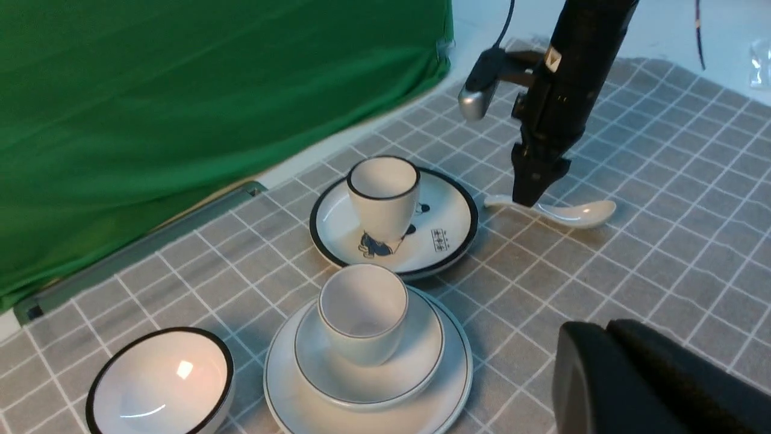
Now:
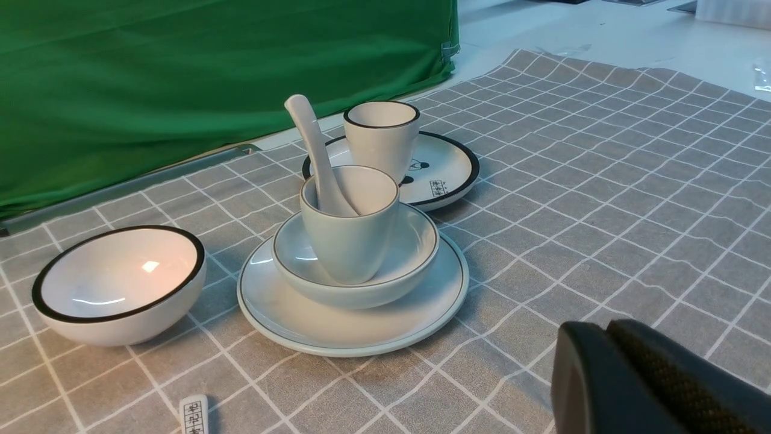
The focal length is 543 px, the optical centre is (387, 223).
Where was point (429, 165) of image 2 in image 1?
[429, 208]
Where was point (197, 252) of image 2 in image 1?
[225, 359]
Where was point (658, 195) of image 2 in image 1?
[646, 241]
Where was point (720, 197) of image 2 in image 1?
[705, 243]
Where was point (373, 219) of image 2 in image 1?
[386, 339]
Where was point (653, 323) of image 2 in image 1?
hidden
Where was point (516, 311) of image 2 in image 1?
[515, 397]
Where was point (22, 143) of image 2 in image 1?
[39, 223]
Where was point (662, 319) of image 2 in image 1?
hidden
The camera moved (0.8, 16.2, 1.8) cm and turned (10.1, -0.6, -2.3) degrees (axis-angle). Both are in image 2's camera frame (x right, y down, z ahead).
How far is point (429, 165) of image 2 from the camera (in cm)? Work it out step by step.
In image 1: (429, 208)
Lens distortion: small
With the camera's turn undone = (429, 208) rotated by (-10.1, 0.6, 2.3) degrees = (434, 306)
Shift in y = 306 - 165 = 141 px
Pixels from centre = 306 - 223 = 83 px
Depth = (focal length · move down - pixels from centre · move ahead) / shift = (543 · 16.2 - 83 · 1.8) / 141 = (8796.6 - 149.4) / 141 = 8647.2 / 141 = 61.3 cm
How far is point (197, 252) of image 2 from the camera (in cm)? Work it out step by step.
In image 1: (225, 359)
Lens distortion: small
With the camera's turn undone = (225, 359) rotated by (-10.1, 0.6, 2.3) degrees = (214, 459)
Shift in y = 459 - 252 = 207 px
Pixels from centre = 459 - 223 = 236 px
Depth = (focal length · move down - pixels from centre · move ahead) / shift = (543 · 16.2 - 236 · 1.8) / 207 = (8796.6 - 424.8) / 207 = 8371.8 / 207 = 40.4 cm
